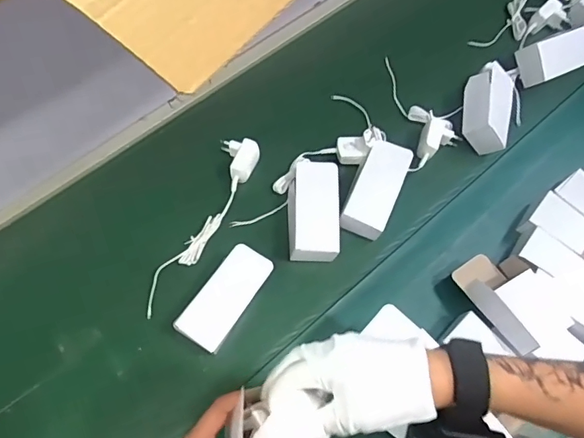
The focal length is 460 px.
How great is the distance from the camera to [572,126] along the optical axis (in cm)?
87.9

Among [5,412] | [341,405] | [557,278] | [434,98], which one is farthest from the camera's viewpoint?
[434,98]

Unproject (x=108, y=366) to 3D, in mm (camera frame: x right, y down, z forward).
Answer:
(-243, 196, 587)

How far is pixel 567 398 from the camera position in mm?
303

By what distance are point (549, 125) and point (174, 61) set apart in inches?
30.90

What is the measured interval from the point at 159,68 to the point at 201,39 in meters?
0.031

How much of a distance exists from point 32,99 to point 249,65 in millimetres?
346

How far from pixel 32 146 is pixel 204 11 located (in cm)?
53.0

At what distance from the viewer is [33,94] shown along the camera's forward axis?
66.1 centimetres

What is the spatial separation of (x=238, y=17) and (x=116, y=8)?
0.065m

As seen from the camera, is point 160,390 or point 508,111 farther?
point 508,111

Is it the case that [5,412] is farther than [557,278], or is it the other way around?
[557,278]

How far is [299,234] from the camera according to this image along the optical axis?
2.183 ft

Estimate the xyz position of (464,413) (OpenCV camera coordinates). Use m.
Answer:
(0.118, 0.134, 0.308)

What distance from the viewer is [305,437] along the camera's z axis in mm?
345

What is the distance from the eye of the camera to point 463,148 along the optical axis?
793mm

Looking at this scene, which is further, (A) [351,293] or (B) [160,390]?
(A) [351,293]

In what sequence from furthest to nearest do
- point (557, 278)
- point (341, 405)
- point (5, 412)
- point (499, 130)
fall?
point (499, 130) > point (557, 278) > point (5, 412) > point (341, 405)

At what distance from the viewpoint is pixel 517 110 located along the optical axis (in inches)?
33.38

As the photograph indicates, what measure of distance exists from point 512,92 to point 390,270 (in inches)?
15.68

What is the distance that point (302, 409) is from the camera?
348 millimetres

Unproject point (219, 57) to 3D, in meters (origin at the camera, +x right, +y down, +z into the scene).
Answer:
(-0.040, -0.086, 0.264)

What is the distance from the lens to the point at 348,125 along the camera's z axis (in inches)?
31.52
